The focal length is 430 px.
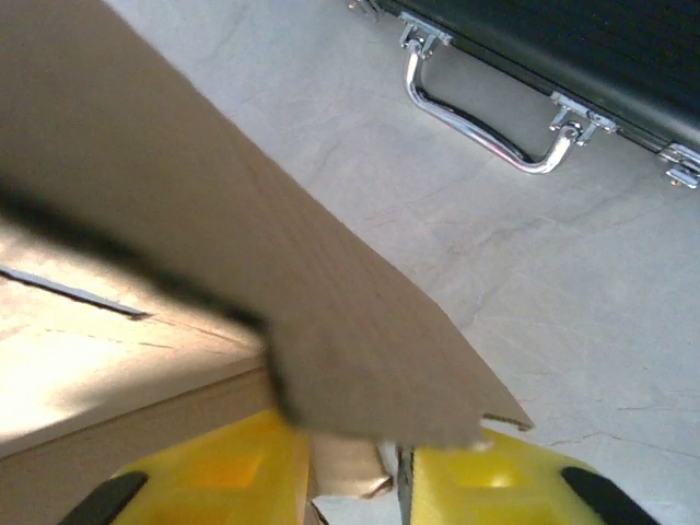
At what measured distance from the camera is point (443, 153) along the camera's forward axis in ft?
0.859

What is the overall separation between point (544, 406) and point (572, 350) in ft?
0.121

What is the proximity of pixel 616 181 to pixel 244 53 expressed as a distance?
266 mm

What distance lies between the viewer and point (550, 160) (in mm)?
224

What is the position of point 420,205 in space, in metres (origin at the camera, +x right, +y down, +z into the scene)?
(0.047, -0.037, 0.270)

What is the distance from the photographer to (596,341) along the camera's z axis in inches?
9.13

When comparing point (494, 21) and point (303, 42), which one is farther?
point (303, 42)

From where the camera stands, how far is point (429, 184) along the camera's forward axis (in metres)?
0.267

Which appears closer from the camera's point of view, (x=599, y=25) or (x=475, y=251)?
(x=599, y=25)

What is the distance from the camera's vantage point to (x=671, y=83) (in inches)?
6.33

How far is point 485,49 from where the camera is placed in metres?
0.206

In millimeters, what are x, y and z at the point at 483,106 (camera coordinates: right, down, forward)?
(80, -91, 246)

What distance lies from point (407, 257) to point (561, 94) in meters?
0.124

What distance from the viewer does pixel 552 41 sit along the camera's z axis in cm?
17.7

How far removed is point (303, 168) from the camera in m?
0.306

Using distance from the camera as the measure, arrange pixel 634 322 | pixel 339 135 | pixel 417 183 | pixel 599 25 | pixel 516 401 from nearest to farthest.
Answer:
pixel 599 25, pixel 634 322, pixel 516 401, pixel 417 183, pixel 339 135

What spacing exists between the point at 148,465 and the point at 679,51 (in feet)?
0.693

